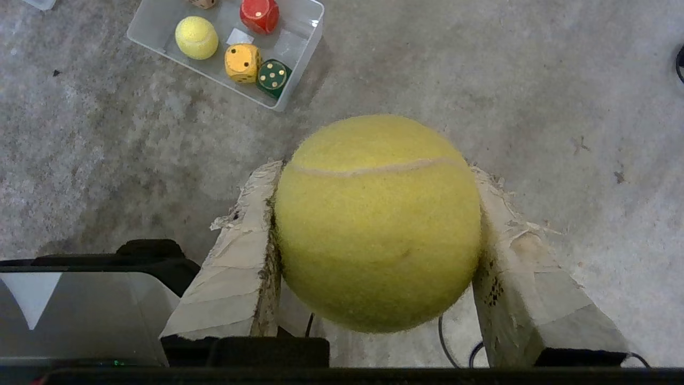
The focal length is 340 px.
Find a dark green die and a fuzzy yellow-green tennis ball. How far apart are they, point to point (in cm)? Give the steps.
Dark green die: pixel (274, 71), depth ≈ 54.2 cm
Fuzzy yellow-green tennis ball: pixel (195, 32), depth ≈ 53.9 cm
Gap across the image ≈ 13.8 cm
Depth gap = 54.2 − 53.9 = 0.3 cm
Total distance = √(gap across the image² + depth gap²) = √(13.8² + 0.3²) = 13.8 cm
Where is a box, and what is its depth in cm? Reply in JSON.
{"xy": [288, 46], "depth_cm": 59.0}
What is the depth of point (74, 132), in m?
0.611
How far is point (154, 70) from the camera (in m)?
0.605
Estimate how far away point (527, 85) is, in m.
0.578
